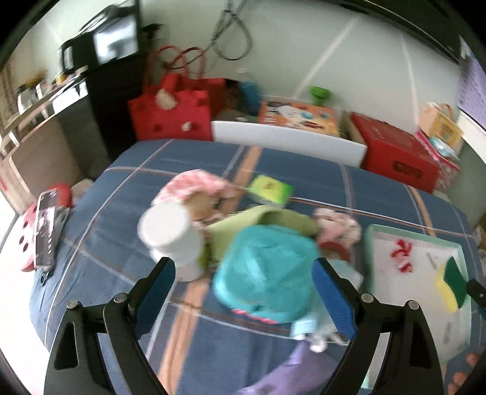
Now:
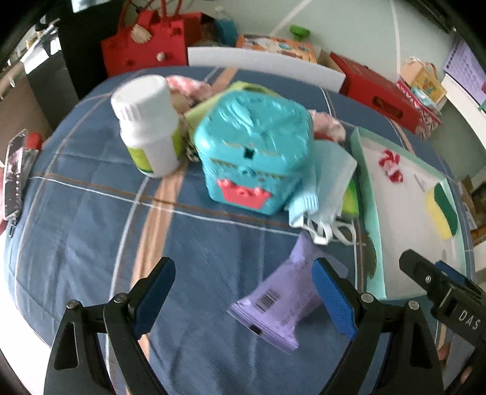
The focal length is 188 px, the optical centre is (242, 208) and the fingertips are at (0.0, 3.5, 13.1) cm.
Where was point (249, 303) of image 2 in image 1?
[252, 390]
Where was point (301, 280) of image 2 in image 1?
[293, 379]
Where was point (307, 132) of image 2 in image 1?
[312, 278]
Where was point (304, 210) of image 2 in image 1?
[304, 332]
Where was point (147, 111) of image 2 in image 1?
[174, 247]
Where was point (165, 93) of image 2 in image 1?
[189, 231]
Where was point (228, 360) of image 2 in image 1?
out of view
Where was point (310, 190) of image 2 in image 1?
[312, 316]
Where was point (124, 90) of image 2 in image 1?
[151, 223]
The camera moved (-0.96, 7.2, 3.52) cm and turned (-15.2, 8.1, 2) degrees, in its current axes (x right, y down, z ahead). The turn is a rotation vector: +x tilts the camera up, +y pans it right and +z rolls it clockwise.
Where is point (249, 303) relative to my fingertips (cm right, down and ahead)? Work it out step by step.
Same point in image 1: (252, 390)
Lens distortion: too large to triangulate
Depth by eye: about 12.4 cm
Right of the camera: about 0.5 cm
Down from the camera: about 6.8 cm
From the fingertips = (right, down, depth) - fingertips = (0.5, 6.8, 12.4) - (0.0, 3.5, 13.1) = (0.5, 3.3, -0.7) cm
Is that point where the fingertips would close? no
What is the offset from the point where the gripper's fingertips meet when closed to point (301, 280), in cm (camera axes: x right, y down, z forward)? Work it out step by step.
Same point in image 1: (293, 379)
Lens distortion: too large to triangulate
Depth by eye: about 12.7 cm
Right of the camera: about 4.4 cm
Down from the camera: about 5.3 cm
From the fingertips = (right, down, depth) - fingertips = (4.4, 5.3, 12.7) - (0.0, 3.5, 13.1) = (4.4, 1.8, -0.4) cm
Is that point where the fingertips would close? maybe
